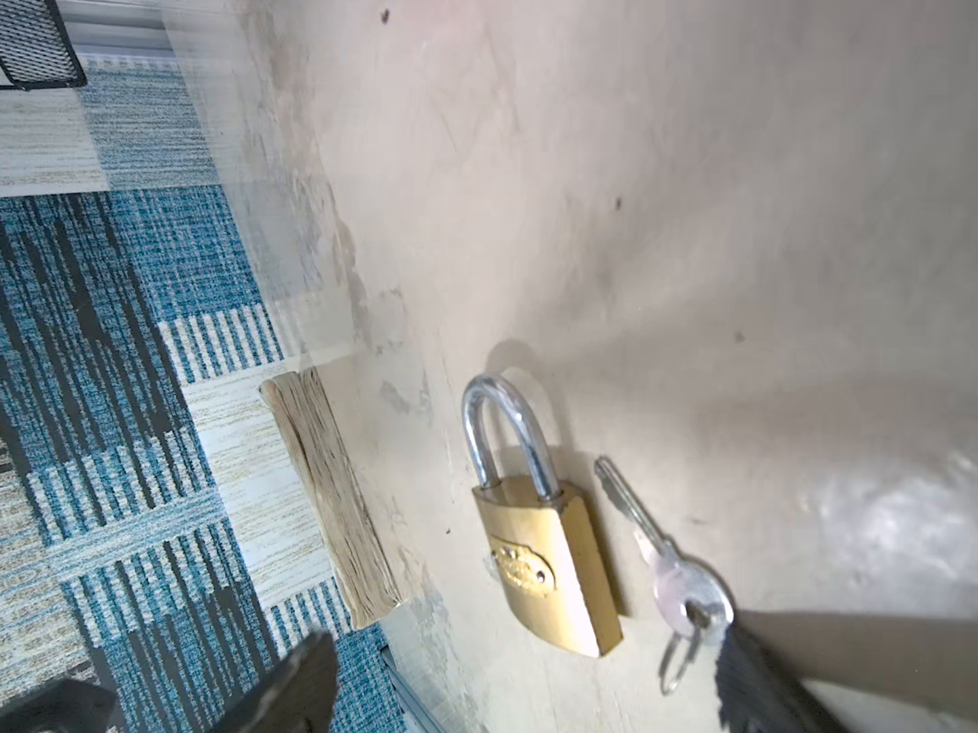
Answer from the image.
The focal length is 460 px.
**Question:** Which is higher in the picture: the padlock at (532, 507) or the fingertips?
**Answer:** the padlock at (532, 507)

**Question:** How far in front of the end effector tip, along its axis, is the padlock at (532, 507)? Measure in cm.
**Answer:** 3.1

